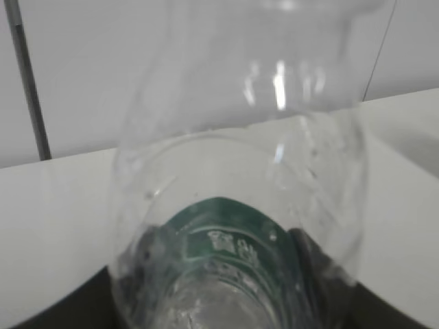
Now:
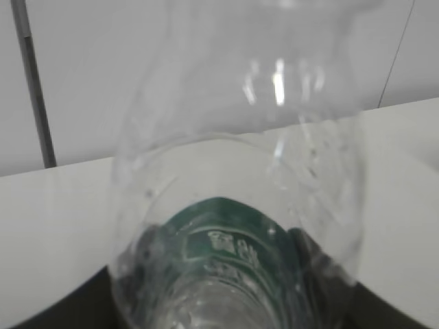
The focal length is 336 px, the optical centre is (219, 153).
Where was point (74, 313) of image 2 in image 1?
on the gripper
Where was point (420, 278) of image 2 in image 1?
[388, 266]
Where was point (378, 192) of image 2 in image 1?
[355, 187]
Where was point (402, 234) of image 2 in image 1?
[374, 226]
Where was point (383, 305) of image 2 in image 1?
on the gripper
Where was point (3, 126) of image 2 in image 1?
out of view
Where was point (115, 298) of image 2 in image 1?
on the gripper
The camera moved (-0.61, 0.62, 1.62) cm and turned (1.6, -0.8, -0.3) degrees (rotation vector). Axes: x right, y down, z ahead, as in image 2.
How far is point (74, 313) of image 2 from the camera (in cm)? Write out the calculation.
In image 1: it moves with the camera, so can't triangulate
Estimated depth ≈ 6.9 cm
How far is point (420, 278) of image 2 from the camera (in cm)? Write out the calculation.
In image 1: (388, 266)
Lens distortion: small
With the camera's turn undone = (388, 266) rotated by (-1.6, 0.8, 0.3) degrees = (395, 278)
Shift in x = 395 - 420 = -25 px
Pixels from centre = 395 - 219 = 176 px
Depth = (focal length × move right - pixels from centre × move ahead) / shift = (336 × (-0.61) - 176 × 1.62) / (-25) = (-204.96 - 285.12) / (-25) = -490.08 / (-25) = 19.6 cm
